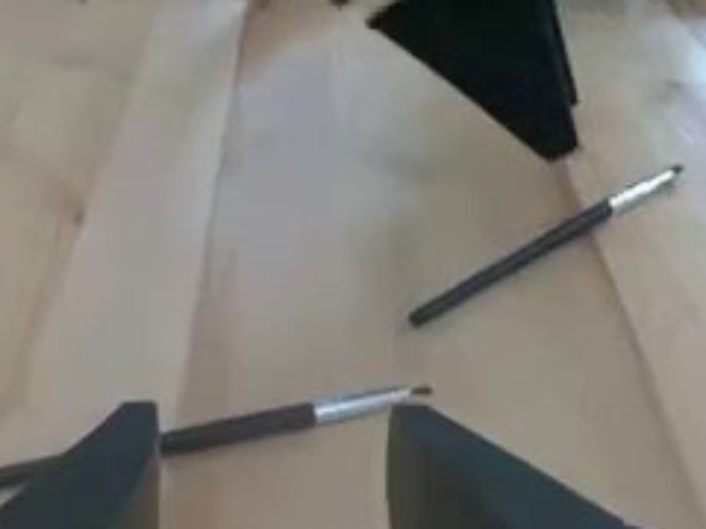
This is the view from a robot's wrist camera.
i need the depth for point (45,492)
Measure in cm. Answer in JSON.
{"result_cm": 7.6}
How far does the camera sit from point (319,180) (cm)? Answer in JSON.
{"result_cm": 37.6}
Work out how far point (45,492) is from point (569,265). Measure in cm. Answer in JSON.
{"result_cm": 28.8}
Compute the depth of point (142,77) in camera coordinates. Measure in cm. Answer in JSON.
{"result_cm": 43.6}
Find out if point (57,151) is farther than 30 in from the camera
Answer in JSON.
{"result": false}
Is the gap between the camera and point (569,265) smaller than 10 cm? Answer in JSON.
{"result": false}
